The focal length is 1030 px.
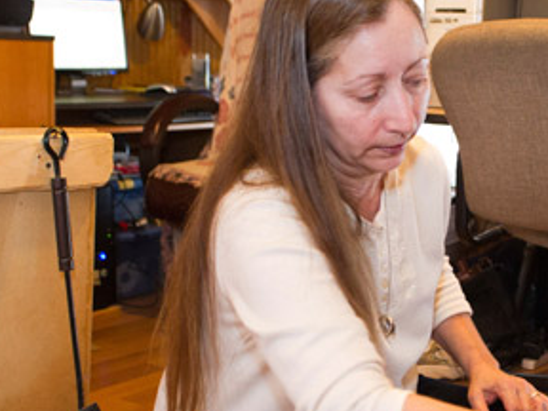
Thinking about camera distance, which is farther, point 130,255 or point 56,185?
point 130,255

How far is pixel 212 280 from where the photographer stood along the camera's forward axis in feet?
3.49

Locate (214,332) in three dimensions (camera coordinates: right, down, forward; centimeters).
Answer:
(-6, 13, 110)

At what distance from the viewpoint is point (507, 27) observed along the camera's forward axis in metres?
2.12

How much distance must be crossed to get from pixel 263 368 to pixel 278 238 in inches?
7.7

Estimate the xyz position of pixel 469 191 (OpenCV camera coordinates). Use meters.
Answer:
(0.46, -0.03, 2.41)

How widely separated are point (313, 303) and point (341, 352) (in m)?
0.06

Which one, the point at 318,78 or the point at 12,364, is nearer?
the point at 318,78

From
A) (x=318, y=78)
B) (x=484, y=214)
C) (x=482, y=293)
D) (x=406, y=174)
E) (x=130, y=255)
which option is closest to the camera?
(x=318, y=78)

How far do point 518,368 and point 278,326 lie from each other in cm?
219

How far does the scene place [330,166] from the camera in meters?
1.05

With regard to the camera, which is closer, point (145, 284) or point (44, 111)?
point (44, 111)

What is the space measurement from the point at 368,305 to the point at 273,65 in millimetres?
256

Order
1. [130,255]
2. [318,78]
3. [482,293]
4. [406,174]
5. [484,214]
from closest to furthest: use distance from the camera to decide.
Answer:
[318,78] < [406,174] < [484,214] < [482,293] < [130,255]

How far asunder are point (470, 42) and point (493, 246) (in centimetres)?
100

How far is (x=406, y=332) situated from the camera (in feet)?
3.97

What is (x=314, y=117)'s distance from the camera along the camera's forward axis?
1.00 metres

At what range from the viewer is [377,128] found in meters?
0.99

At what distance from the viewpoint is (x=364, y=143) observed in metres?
1.01

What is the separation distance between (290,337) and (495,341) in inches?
83.9

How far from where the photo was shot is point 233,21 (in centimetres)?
340

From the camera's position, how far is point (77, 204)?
144 cm

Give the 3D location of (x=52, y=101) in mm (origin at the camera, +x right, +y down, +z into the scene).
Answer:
(-683, -323, 3279)
